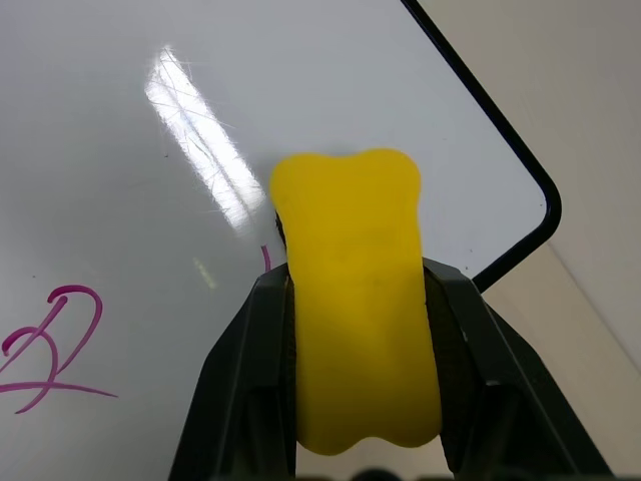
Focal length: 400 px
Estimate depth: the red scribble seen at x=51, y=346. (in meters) roughly 0.097 m
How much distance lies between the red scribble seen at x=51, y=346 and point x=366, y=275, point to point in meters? roughly 0.080 m
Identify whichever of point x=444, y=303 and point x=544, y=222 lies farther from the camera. point x=544, y=222
